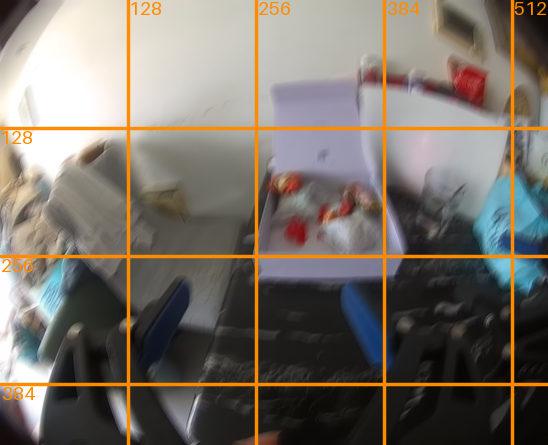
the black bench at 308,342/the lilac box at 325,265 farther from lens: lilac box
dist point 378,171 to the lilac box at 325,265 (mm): 275
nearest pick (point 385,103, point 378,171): point 385,103
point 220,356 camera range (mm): 242
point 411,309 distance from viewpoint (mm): 236
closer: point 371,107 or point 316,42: point 371,107
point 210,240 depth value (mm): 844
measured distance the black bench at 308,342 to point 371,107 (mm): 443
